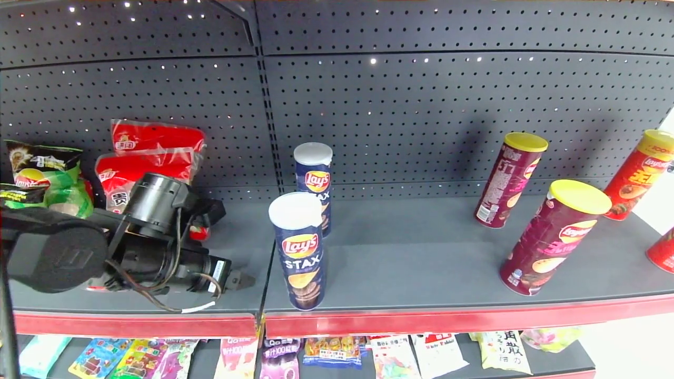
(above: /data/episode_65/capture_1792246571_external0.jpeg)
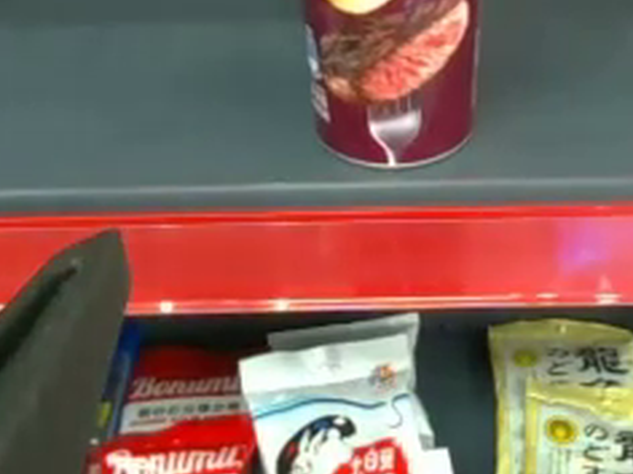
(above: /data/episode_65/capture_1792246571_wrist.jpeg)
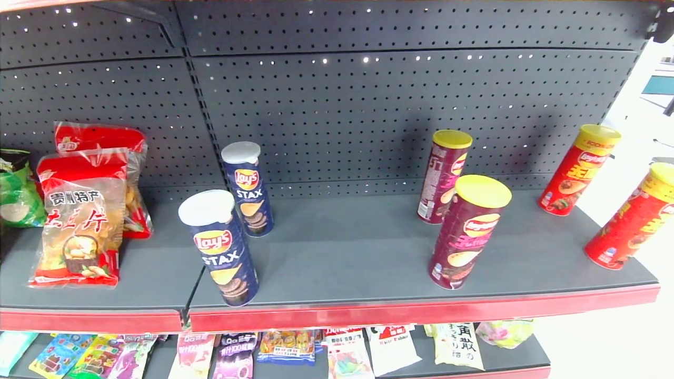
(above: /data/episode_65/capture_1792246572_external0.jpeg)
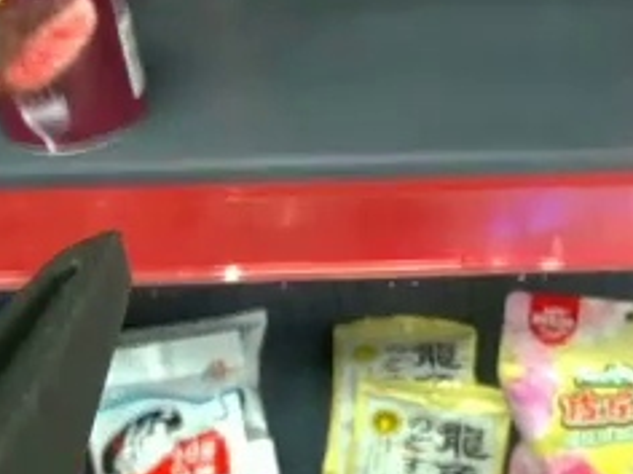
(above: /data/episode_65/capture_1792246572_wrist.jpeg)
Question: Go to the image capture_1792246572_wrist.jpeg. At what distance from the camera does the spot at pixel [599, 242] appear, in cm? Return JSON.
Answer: {"estimate_cm": 36.4}

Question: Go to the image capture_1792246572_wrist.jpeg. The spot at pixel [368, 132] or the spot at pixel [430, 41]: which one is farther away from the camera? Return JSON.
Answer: {"estimate": "spot at pixel [430, 41]"}

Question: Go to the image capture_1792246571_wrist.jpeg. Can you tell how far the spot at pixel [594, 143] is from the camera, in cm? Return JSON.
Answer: {"estimate_cm": 34.5}

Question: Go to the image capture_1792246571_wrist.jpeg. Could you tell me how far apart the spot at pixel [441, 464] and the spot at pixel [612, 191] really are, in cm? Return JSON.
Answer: {"estimate_cm": 41.3}

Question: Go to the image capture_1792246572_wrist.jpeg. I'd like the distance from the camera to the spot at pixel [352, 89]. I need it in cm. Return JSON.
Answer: {"estimate_cm": 40.3}

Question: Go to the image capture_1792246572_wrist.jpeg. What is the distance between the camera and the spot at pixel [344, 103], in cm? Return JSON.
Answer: {"estimate_cm": 39.5}

